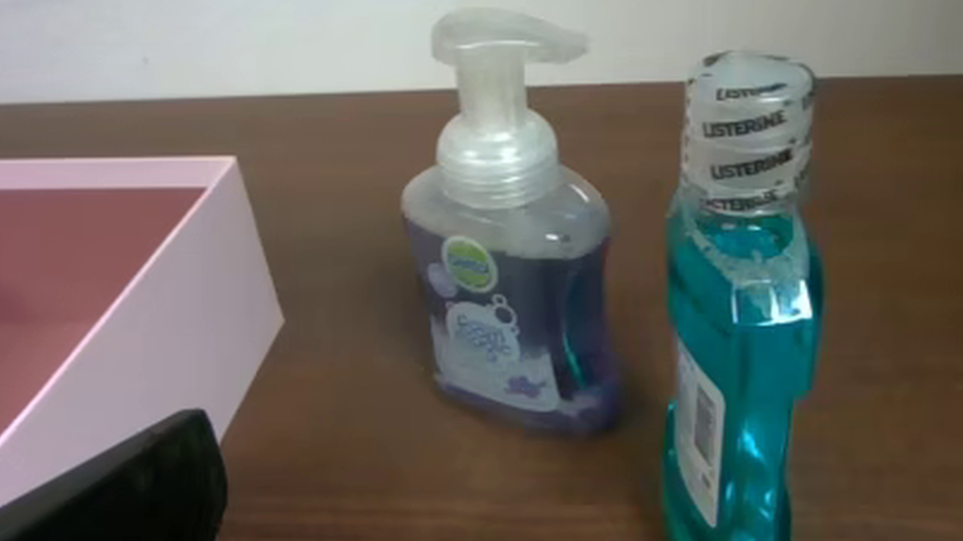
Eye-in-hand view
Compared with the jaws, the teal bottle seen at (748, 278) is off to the right.
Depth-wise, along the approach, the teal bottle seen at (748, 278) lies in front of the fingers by 8.8 cm.
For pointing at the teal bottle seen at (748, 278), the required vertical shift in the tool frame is down.
